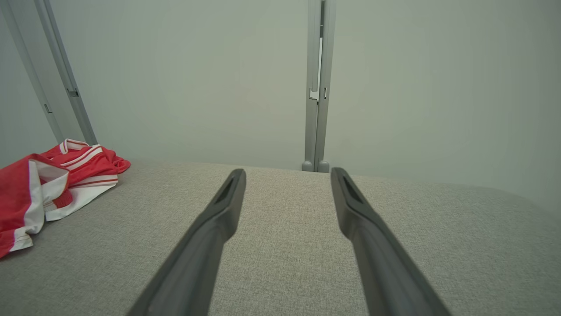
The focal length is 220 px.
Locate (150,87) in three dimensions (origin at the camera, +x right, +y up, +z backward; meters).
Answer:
(-0.460, 0.243, -0.754)

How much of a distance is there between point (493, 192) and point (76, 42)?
1255 millimetres

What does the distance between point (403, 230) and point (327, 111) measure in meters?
0.461

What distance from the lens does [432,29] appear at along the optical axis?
0.518m

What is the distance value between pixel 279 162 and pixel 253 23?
17.74 inches

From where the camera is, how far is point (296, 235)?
0.287 meters

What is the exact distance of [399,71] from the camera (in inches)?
23.15

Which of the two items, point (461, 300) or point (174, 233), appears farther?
point (174, 233)

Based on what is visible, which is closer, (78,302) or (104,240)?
(78,302)

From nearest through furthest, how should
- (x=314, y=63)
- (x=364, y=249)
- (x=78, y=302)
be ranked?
1. (x=364, y=249)
2. (x=78, y=302)
3. (x=314, y=63)

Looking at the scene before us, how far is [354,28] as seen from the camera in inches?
22.23

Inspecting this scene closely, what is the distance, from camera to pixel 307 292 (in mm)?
221

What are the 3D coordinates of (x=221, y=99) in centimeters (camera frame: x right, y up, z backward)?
(-19.8, 19.3, -73.1)

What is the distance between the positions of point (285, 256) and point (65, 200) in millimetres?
360

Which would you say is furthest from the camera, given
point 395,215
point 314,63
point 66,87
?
point 66,87

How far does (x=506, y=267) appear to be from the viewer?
244mm

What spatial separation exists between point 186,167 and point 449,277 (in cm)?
48.0

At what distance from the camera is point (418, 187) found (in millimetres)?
408

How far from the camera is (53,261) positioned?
251 millimetres

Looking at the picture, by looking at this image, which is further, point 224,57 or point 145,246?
point 224,57

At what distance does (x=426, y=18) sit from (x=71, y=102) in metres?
1.224

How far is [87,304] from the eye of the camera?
0.208 metres

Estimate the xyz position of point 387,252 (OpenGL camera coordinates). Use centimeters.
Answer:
(3.3, -2.9, -6.5)
